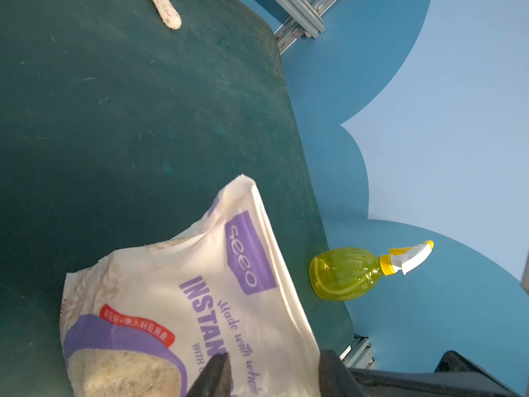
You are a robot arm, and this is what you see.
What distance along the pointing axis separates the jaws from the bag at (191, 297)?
0.031 meters.
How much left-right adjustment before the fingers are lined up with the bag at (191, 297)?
0.043 meters to the left.
